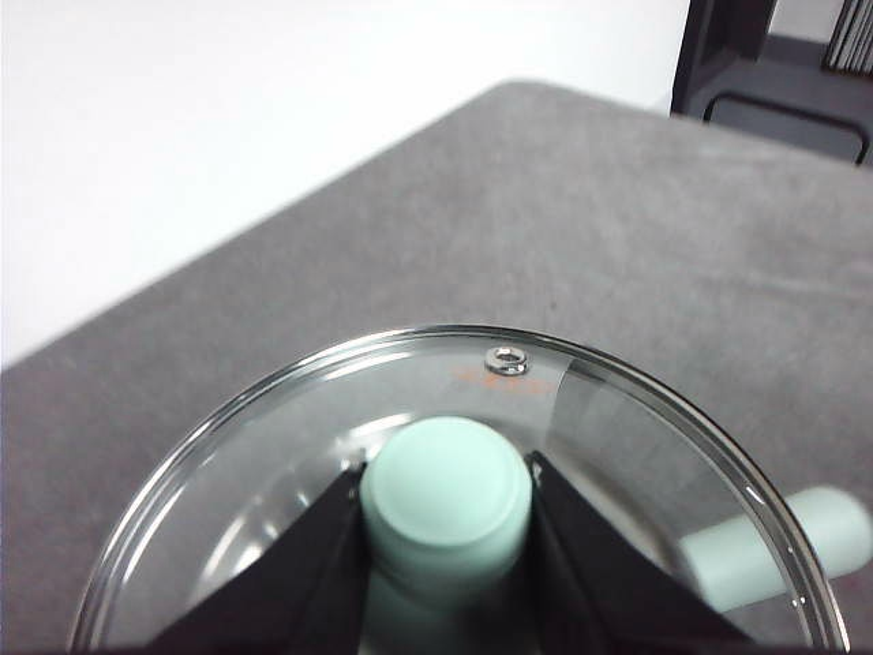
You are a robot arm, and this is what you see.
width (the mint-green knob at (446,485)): 2.6cm
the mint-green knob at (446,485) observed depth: 10.4cm
